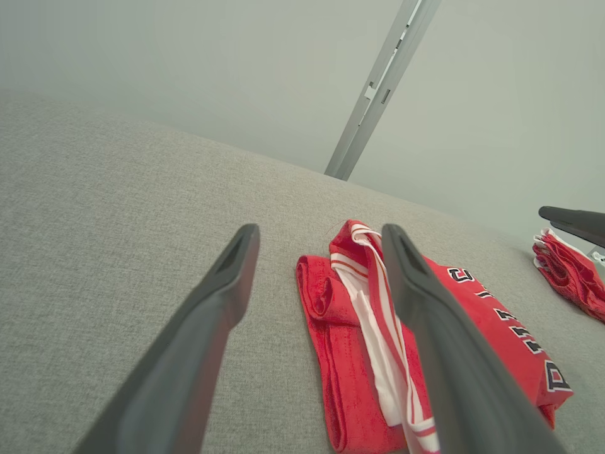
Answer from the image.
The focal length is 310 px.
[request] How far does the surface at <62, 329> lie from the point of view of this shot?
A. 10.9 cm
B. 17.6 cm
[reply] B
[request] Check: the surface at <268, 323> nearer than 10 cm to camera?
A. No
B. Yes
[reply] A
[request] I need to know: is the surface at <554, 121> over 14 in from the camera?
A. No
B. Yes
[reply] B
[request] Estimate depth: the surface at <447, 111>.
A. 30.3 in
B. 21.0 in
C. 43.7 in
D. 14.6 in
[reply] A
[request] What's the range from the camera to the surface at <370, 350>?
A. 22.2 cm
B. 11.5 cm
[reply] A
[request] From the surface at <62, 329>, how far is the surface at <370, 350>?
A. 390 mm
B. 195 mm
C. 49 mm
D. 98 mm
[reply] B
